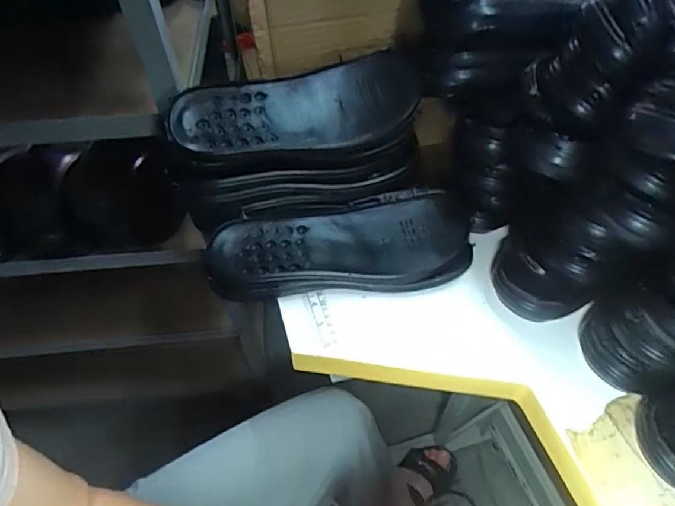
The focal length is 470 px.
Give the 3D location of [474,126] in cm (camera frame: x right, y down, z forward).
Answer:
(13.9, -12.9, 48.0)

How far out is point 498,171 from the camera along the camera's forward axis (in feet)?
1.685

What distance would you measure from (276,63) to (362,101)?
0.427 feet

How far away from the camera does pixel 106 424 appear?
115.2 centimetres

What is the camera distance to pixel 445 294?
0.510 m

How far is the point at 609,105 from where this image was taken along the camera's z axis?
379 millimetres

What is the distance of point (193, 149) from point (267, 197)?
0.316 feet

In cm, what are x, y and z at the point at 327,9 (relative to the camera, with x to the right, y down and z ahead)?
(-1.3, -29.5, 57.1)

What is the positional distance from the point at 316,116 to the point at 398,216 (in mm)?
148

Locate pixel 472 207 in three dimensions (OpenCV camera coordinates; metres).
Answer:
(0.156, -0.053, 0.546)

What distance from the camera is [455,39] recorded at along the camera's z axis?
514 millimetres

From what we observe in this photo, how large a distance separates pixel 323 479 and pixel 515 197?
41.4 cm

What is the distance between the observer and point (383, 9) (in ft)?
1.909

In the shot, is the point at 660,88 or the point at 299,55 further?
the point at 299,55

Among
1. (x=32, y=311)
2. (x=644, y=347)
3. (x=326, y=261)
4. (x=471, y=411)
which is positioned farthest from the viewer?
(x=471, y=411)

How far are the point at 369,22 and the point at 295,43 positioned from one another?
3.83 inches

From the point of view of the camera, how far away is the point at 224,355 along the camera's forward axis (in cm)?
112.2

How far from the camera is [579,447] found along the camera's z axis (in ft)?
1.357

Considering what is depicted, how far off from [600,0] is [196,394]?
43.42 inches

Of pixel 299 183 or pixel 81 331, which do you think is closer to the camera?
pixel 299 183

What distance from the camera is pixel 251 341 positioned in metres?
1.099

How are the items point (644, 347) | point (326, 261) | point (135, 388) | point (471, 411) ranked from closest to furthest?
point (644, 347) → point (326, 261) → point (471, 411) → point (135, 388)
